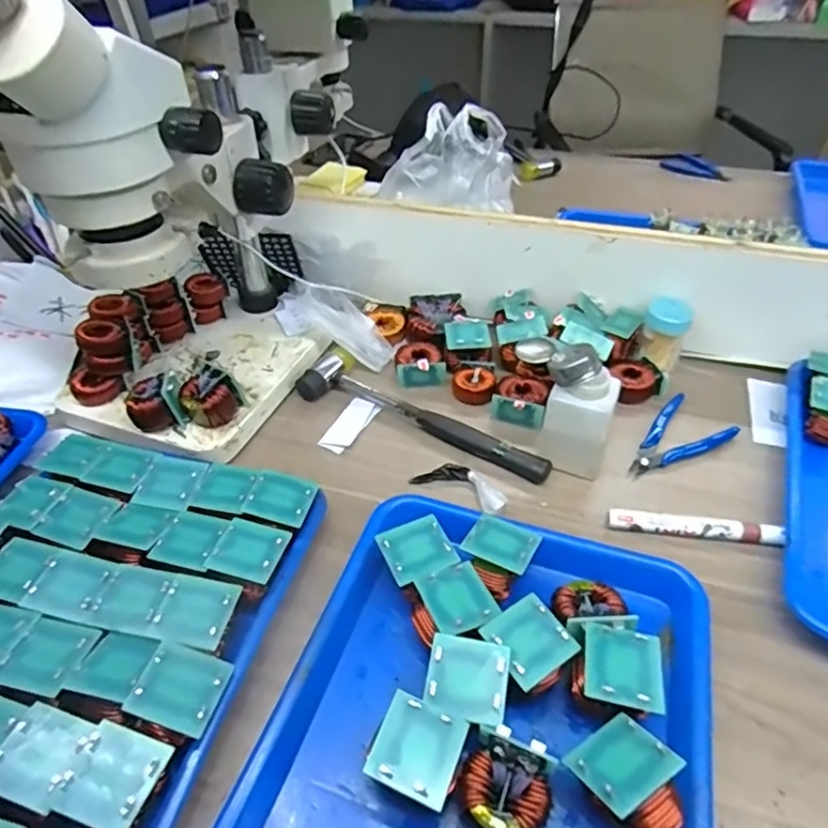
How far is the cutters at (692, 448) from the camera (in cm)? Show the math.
Edges: (683, 394), (634, 476)
Physical span across the view ≈ 8.9 cm
Apparent span = √((683 - 634)² + (476 - 394)²) = 96 px
Focal length ≈ 600 px
Distance from the camera = focal length × physical span / apparent span = 600 × 8.9 / 96 = 55.6 cm
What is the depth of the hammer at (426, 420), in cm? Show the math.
Edges: (311, 366), (538, 484)
Physical span across the view ≈ 24.8 cm
Apparent span = √((538 - 311)² + (484 - 366)²) = 256 px
Distance from the camera = focal length × physical span / apparent span = 600 × 24.8 / 256 = 58.1 cm
